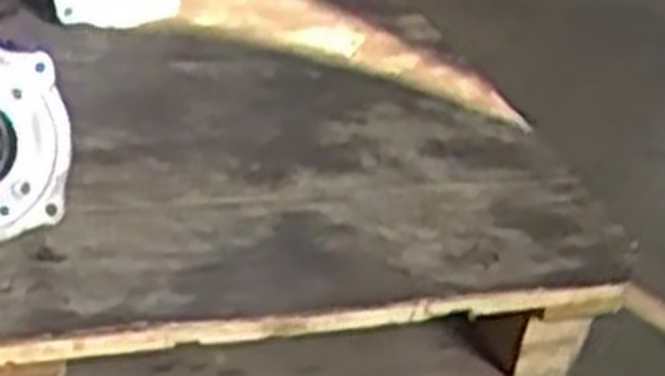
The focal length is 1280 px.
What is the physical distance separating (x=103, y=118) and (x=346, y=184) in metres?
0.257

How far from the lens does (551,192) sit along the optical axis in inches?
49.79

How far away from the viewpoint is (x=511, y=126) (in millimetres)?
1298

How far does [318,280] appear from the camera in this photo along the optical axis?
3.544ft

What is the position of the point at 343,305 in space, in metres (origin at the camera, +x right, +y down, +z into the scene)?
(0.008, 0.094, 1.032)

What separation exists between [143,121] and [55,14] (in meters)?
0.195

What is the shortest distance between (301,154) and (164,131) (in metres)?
0.145

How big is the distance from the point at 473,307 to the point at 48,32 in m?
0.600

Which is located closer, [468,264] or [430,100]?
[468,264]

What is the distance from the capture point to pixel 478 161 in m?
1.287

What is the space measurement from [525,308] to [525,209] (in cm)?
17.4

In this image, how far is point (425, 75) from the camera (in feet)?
4.681

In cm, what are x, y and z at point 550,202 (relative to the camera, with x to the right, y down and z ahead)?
(21.0, 1.4, 125.3)

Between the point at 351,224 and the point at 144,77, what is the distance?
34.6 cm

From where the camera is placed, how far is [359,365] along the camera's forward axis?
1.166 metres

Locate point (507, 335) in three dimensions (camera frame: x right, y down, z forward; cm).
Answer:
(15.5, 13.1, 116.1)

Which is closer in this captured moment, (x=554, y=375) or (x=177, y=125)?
(x=554, y=375)

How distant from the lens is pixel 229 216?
1.151m

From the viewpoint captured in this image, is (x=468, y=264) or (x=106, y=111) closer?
(x=468, y=264)

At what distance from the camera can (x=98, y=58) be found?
1.366m

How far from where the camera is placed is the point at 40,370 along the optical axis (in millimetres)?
971
